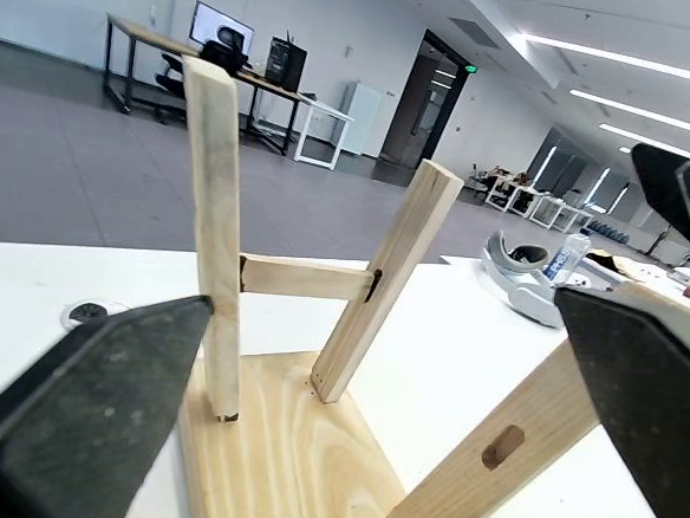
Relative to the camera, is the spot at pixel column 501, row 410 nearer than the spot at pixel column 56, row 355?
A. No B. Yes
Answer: A.
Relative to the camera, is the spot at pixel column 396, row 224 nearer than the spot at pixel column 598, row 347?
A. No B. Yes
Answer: A.
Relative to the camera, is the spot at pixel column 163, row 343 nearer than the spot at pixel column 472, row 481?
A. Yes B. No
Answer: A.
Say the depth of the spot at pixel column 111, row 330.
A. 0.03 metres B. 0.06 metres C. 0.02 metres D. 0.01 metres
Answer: B.
